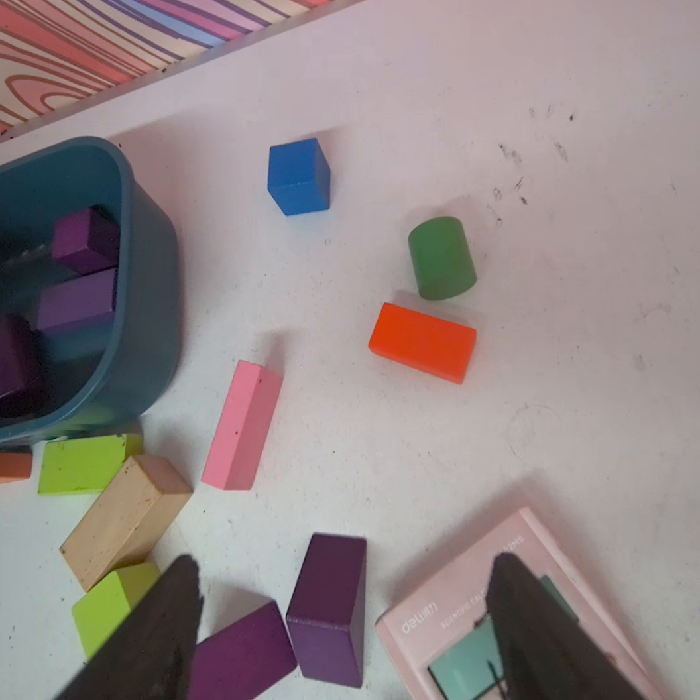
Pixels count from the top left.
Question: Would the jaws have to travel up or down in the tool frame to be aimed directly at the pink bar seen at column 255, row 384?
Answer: Down.

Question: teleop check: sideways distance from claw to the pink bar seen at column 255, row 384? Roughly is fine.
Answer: Left: 5 centimetres.

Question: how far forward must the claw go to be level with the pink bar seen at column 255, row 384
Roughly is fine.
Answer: 13 centimetres.

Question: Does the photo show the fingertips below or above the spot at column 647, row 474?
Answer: Below.

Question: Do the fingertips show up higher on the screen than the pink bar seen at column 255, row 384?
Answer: No.

